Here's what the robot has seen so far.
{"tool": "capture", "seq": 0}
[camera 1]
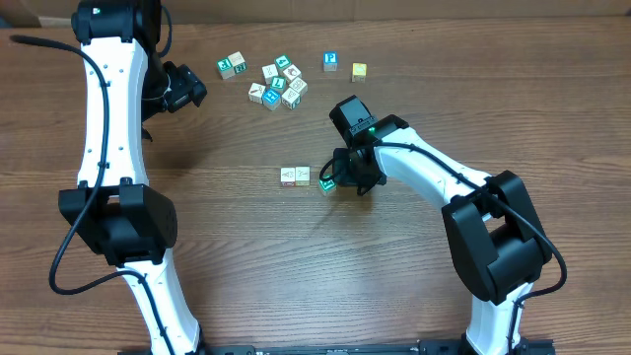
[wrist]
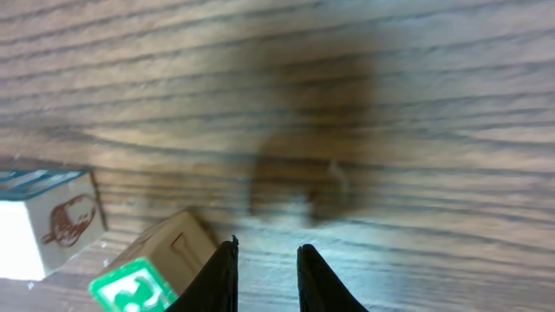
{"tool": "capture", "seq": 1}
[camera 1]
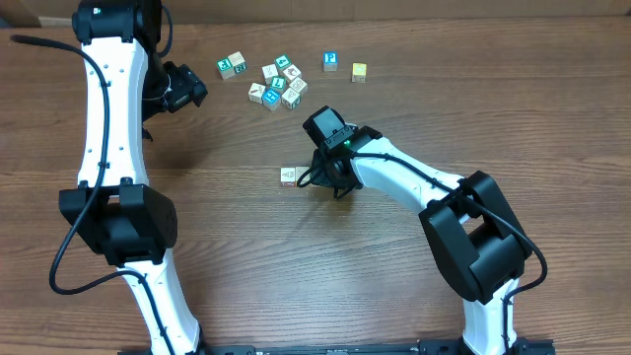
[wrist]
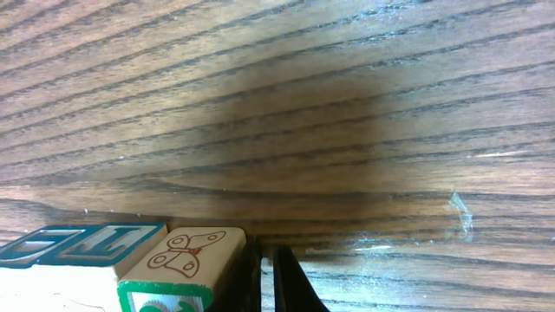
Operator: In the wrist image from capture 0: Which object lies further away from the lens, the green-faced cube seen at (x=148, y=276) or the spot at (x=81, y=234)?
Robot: spot at (x=81, y=234)
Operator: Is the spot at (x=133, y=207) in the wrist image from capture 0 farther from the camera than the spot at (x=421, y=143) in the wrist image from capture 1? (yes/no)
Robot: Yes.
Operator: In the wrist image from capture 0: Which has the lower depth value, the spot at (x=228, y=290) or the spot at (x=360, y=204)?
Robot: spot at (x=228, y=290)
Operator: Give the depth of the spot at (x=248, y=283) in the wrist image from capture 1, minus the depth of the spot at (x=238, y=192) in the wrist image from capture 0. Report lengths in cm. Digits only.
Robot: -4.4
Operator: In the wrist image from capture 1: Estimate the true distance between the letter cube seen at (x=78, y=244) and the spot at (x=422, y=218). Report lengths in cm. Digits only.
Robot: 11.5
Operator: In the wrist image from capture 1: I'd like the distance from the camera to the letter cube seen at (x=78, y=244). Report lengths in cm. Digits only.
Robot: 9.5
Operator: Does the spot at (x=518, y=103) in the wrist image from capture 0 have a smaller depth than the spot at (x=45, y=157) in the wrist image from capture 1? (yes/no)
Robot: Yes.
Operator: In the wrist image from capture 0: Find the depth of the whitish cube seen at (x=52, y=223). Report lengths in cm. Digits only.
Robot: 10.0
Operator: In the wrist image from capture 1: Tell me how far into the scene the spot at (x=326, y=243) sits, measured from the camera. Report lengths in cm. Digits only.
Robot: 9.8
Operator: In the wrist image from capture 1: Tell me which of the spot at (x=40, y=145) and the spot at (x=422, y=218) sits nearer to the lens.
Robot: spot at (x=422, y=218)
